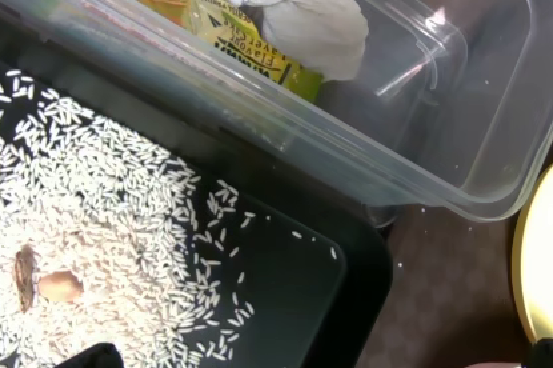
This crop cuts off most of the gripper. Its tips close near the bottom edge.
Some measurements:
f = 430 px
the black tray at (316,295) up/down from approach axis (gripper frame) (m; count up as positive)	-0.07
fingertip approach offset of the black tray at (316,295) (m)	0.12
